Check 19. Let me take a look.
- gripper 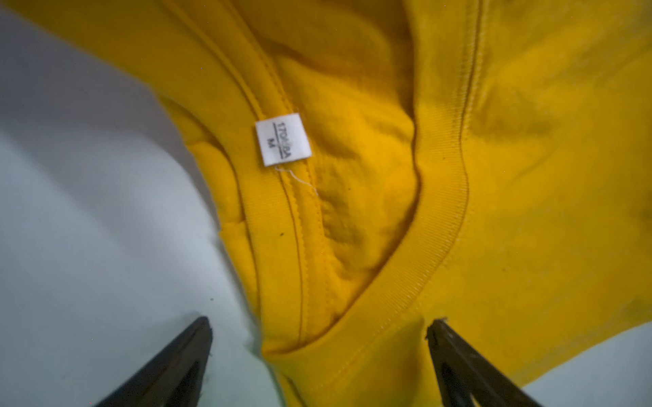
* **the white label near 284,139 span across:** 0.017 m
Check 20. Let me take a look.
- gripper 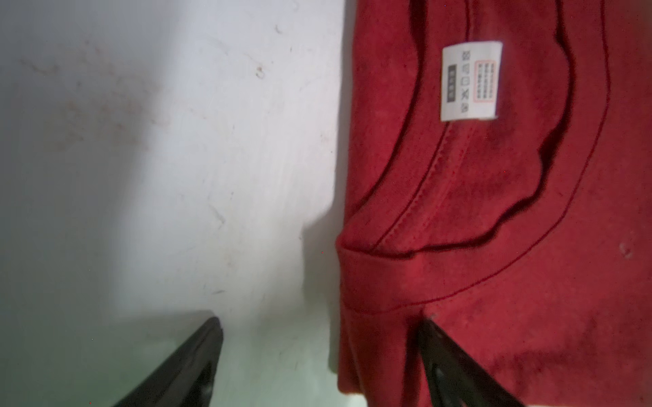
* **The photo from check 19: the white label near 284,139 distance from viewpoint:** 0.083 m
